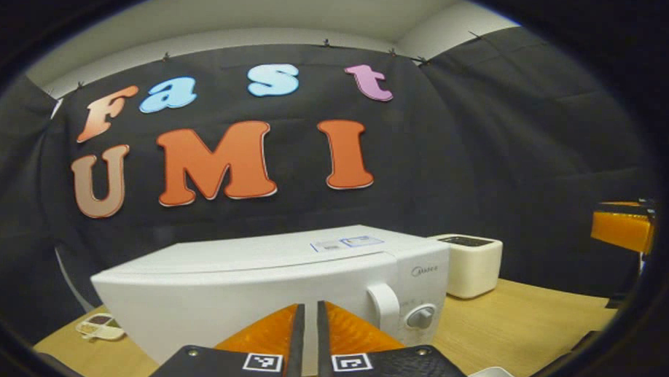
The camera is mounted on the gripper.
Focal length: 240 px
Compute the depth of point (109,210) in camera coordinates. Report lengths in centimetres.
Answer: 51.4 centimetres.
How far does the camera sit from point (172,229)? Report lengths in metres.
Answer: 0.594 metres.
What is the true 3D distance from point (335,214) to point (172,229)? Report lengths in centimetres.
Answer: 53.3 centimetres.
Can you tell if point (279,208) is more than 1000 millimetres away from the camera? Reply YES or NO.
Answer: NO.
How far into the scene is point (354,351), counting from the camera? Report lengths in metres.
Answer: 0.080 metres.
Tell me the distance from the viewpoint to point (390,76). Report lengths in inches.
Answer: 34.4 inches.
